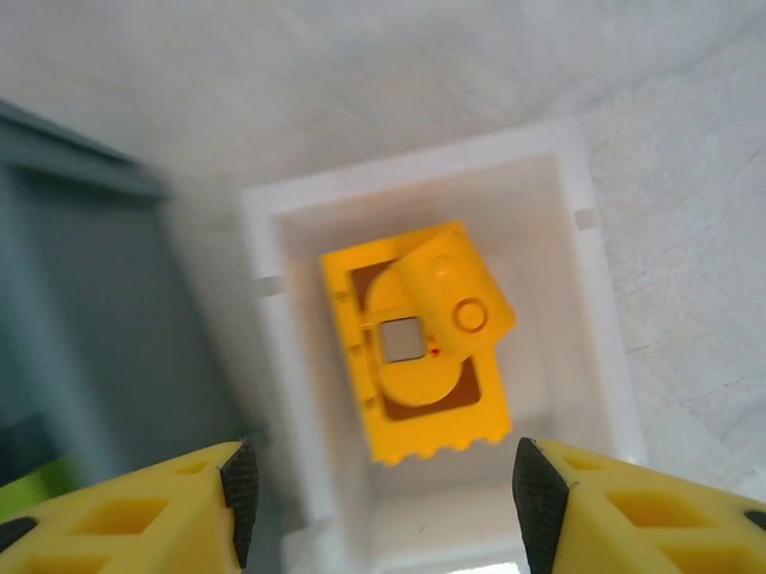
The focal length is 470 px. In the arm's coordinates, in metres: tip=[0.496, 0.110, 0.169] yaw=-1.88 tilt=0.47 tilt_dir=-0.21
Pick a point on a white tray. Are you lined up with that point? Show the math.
White tray: pixel (439, 513)
Where the gripper would land: (398, 369)
Gap right in the image ~ 0.019 m
Gap up in the image ~ -0.073 m
Image right, in the arm's axes = (cos(yaw), sin(yaw)) = (cos(-1.88), sin(-1.88)) = (-0.304, -0.953)
Image up, in the arm's axes = (-sin(yaw), cos(yaw)) = (0.953, -0.304)
Move = gap right * image right + gap up * image up = 0.019 * (-0.304, -0.953) + (-0.073) * (0.953, -0.304) = (-0.075, 0.004) m
New position = tip + move = (0.496, 0.110) + (-0.075, 0.004) = (0.421, 0.114) m
Length of the move = sqrt((-0.075)**2 + 0.004**2) = 0.075 m
Lined up (within 0.02 m)? 0.075 >= 0.02, so no
